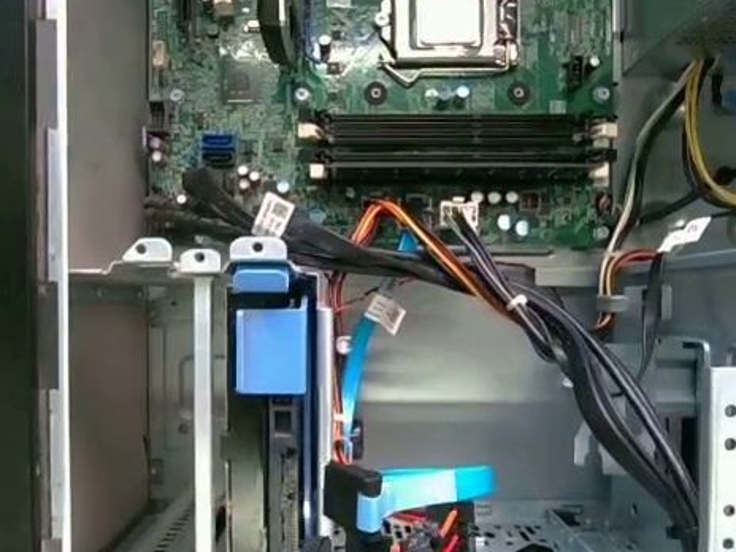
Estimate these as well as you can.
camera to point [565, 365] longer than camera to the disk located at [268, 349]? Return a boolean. true
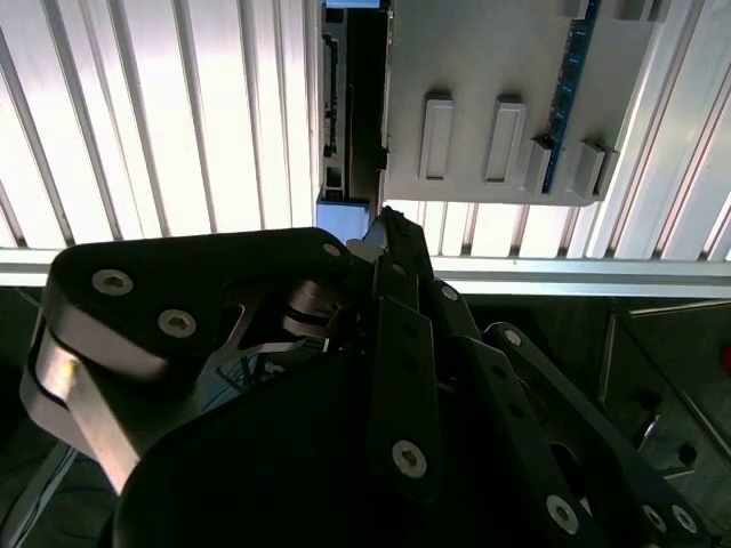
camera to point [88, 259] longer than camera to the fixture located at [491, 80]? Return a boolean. false
